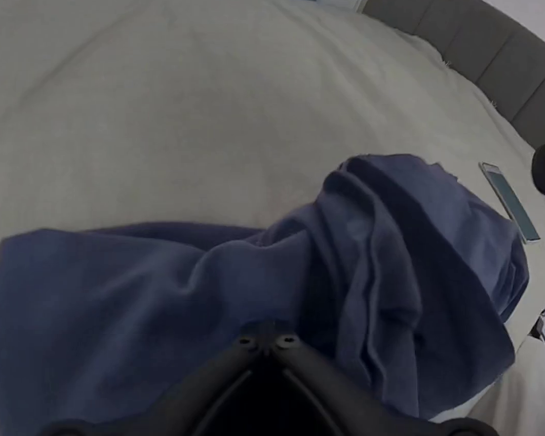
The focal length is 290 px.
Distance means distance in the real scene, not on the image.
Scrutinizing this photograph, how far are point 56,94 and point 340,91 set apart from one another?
0.33 metres

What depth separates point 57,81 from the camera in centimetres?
20.2

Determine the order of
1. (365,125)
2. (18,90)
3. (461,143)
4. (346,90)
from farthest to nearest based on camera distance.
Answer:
(461,143) > (346,90) > (365,125) > (18,90)

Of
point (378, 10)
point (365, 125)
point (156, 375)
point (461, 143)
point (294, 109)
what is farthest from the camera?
point (378, 10)

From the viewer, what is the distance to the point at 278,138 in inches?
10.04

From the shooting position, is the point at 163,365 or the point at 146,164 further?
the point at 146,164

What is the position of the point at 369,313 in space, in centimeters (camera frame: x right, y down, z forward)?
(4.2, 4.2, 11.9)

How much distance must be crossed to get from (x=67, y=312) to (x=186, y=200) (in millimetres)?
100

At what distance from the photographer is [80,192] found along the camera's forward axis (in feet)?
0.52

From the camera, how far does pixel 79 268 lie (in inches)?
4.96

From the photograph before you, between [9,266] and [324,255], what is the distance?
163 millimetres

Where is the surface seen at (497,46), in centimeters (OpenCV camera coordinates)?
(64.5, -47.4, 57.1)

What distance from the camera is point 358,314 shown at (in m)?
0.12

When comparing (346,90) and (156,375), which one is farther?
(346,90)

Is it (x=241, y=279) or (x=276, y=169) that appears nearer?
(x=241, y=279)

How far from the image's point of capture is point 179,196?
18.4 centimetres

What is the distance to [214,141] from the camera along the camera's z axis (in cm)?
22.5

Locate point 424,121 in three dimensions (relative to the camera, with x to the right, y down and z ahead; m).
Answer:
(0.246, -0.153, 0.414)

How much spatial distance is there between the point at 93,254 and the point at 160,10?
43.5 cm

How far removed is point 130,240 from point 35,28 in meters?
0.37

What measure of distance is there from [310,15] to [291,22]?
0.15m

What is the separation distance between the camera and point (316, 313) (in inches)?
5.01

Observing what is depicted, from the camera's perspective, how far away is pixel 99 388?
0.10 metres
